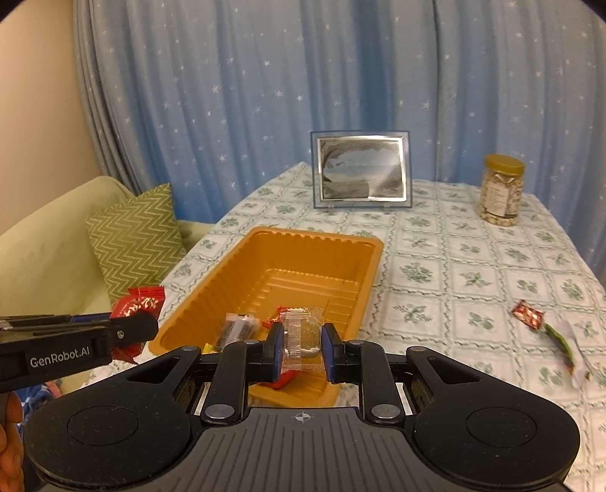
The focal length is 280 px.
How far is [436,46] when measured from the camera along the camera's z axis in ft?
1.73

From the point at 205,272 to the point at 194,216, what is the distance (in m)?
0.85

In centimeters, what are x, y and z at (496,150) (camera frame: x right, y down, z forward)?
(57.8, -33.0, 64.8)

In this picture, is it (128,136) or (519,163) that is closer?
(519,163)

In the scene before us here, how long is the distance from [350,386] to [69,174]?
1516mm

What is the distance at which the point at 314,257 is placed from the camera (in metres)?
0.44

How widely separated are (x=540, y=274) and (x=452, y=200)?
1.032 ft

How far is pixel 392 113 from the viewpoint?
68.4 centimetres

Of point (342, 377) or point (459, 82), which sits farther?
point (459, 82)

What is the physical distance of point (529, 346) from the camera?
10.64 inches

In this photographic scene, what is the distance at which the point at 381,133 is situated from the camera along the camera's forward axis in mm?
554

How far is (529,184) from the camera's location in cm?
62.3

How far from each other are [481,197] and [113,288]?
120.9cm

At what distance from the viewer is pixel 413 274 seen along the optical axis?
422mm

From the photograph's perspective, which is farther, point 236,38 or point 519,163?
point 236,38

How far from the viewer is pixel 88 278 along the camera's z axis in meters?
0.94

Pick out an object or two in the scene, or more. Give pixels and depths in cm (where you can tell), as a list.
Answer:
- clear-wrapped snack [302,337]
- red packet [138,303]: 17.9 cm
- green-and-white wrapper [568,348]
- red candy [527,313]: 30.1 cm

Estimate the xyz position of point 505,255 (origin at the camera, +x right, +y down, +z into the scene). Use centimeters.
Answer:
(37.0, -1.2, 42.1)
